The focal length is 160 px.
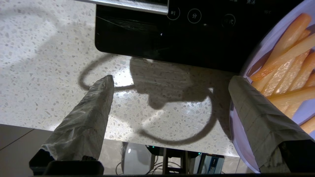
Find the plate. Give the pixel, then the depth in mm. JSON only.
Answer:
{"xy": [278, 32], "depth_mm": 132}

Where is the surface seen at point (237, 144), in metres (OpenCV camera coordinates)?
(0.079, 0.052, 0.156)

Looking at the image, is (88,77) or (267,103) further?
(88,77)

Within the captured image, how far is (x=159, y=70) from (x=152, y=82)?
1.5cm

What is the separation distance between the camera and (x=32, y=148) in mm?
768

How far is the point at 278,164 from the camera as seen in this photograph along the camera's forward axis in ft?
0.23

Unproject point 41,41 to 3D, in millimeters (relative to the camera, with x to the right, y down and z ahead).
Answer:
(-117, -50, 160)

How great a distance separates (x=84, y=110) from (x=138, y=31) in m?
0.09

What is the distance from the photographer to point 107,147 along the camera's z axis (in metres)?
1.19

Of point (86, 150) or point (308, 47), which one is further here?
point (308, 47)

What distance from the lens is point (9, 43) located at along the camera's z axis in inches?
6.39

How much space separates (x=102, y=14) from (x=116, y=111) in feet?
0.33

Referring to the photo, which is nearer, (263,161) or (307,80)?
(263,161)

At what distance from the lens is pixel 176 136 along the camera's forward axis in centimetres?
18.4

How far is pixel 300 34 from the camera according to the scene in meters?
0.13

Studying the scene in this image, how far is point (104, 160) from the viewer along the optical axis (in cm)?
122.7

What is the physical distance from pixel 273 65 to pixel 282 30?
0.03 metres

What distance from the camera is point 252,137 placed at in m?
0.09
